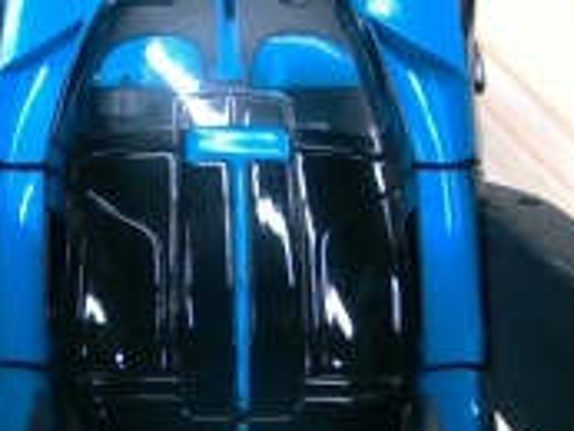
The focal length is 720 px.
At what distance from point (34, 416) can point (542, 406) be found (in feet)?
0.174

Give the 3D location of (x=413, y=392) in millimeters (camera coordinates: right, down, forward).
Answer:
(13, 19, 83)

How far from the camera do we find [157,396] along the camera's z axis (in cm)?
7.7

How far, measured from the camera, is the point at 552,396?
0.259 feet

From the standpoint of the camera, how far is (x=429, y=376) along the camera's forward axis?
83mm

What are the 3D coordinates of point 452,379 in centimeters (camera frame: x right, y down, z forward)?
(1.7, 1.8, 8.3)

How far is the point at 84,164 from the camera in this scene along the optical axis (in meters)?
0.077

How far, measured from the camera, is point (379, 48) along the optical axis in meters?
0.084

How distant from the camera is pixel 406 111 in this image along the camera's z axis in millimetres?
84

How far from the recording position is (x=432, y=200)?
0.084 m

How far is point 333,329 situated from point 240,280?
1.2 centimetres

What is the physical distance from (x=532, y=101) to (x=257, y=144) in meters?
0.175

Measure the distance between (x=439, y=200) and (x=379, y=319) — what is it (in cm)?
1.5

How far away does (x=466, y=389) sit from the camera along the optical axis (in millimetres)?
83

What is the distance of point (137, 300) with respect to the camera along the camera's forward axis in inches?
3.03

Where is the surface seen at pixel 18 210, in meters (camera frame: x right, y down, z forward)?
(-0.029, 0.000, 0.075)

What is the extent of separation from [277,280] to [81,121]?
2.8 cm

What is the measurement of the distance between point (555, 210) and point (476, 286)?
13 mm
